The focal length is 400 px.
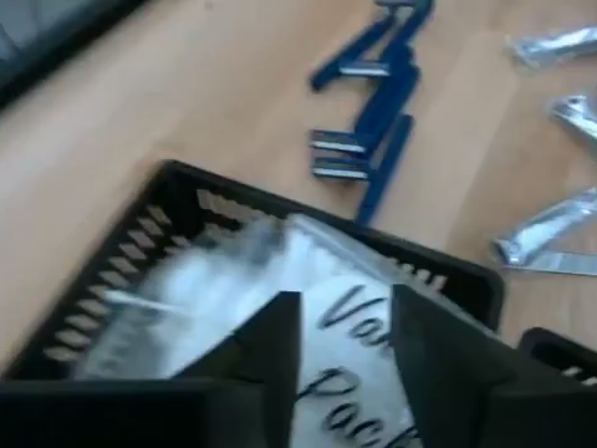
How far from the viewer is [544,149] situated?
0.25 m

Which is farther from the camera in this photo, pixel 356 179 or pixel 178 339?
pixel 356 179

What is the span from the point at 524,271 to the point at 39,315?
0.824ft

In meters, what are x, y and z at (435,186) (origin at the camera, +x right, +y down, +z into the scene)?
(0.081, -0.022, 0.237)

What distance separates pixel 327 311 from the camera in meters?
0.12

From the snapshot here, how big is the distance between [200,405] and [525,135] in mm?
277

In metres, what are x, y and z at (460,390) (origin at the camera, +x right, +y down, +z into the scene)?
(0.027, 0.028, 0.066)

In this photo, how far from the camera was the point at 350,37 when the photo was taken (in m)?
0.31

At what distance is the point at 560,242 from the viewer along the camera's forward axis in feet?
0.71

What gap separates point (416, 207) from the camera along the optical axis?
9.06 inches

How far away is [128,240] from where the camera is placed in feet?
0.55

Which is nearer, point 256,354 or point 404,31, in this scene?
point 256,354

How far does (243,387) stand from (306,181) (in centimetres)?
19.7

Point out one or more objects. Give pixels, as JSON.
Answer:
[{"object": "white-clear packet", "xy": [279, 286]}]

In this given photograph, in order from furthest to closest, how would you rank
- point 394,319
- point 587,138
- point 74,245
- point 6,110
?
point 6,110, point 587,138, point 74,245, point 394,319

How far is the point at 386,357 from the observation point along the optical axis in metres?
0.12

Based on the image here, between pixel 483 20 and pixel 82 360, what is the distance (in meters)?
0.35

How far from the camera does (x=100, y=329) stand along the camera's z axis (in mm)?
160
